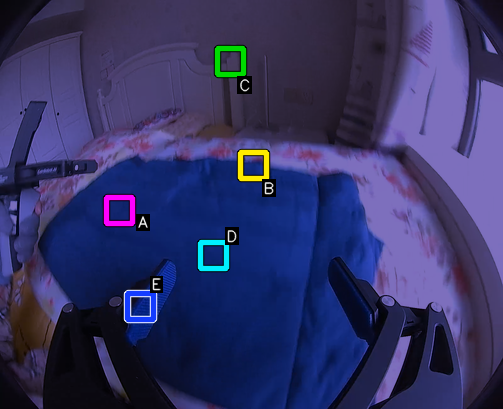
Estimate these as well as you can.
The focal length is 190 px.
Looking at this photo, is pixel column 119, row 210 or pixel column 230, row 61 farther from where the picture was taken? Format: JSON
{"result": "pixel column 230, row 61"}

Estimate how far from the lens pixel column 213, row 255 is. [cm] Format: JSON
{"result_cm": 16.5}

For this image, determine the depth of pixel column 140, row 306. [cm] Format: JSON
{"result_cm": 6.5}

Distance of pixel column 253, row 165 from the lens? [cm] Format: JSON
{"result_cm": 28.0}

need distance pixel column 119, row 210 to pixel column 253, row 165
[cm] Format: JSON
{"result_cm": 20.7}

